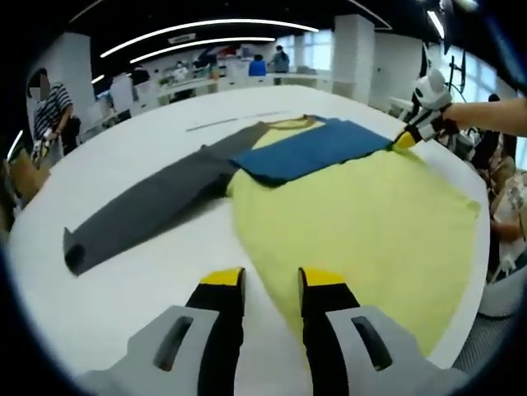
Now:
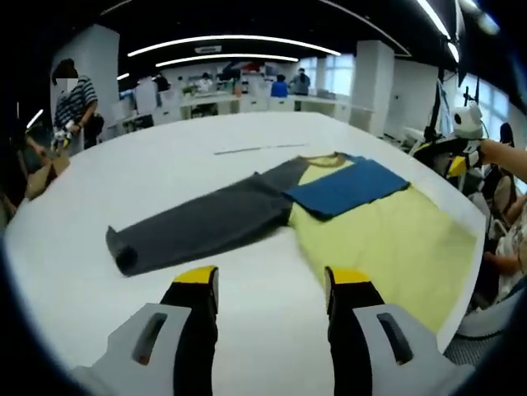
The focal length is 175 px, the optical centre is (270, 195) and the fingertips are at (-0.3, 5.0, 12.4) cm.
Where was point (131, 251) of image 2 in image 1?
[80, 249]
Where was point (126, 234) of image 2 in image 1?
[78, 233]
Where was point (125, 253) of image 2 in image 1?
[73, 252]
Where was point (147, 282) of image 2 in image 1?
[96, 281]
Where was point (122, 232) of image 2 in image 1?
[75, 231]
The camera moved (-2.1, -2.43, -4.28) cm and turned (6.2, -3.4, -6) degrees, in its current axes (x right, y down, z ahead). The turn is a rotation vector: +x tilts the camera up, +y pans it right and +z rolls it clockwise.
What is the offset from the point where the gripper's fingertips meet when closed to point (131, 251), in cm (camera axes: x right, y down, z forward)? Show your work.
Match in image 1: (80, 249)
Lens distortion: too large to triangulate
Depth by eye ≈ 17.5 cm
Right of the camera ≈ -19.2 cm
Down from the camera ≈ 7.7 cm
From the fingertips = (right, down, depth) − fingertips = (-19.2, 7.7, 17.5) − (-0.3, 5.0, 12.4) = (-18.9, 2.7, 5.1) cm
Between the fingers? no
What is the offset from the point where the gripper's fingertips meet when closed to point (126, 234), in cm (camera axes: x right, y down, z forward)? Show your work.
Match in image 1: (78, 233)
Lens distortion: too large to triangulate
Depth by eye ≈ 19.8 cm
Right of the camera ≈ -22.5 cm
Down from the camera ≈ 6.1 cm
From the fingertips = (right, down, depth) − fingertips = (-22.5, 6.1, 19.8) − (-0.3, 5.0, 12.4) = (-22.2, 1.1, 7.4) cm
Between the fingers? no
